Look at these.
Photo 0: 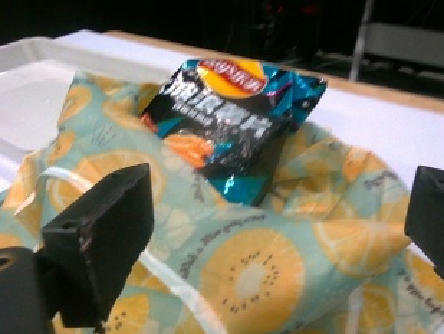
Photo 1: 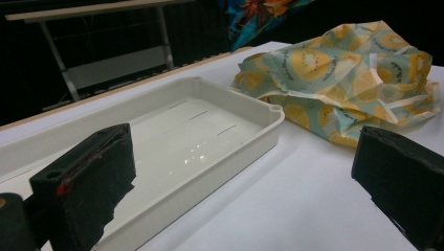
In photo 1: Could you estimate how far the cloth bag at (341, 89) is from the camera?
about 10.8 inches

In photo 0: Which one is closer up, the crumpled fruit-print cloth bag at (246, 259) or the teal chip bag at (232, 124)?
the crumpled fruit-print cloth bag

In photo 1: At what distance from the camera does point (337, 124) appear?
about 10.3 inches

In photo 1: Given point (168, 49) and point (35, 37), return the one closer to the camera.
point (35, 37)

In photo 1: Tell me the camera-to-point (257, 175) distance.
about 9.6 inches

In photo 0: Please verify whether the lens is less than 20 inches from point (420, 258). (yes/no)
yes

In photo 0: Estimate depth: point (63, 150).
about 8.4 inches

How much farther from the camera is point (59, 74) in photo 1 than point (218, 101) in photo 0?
50.9 inches

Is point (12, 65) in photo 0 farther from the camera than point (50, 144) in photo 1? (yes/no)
yes

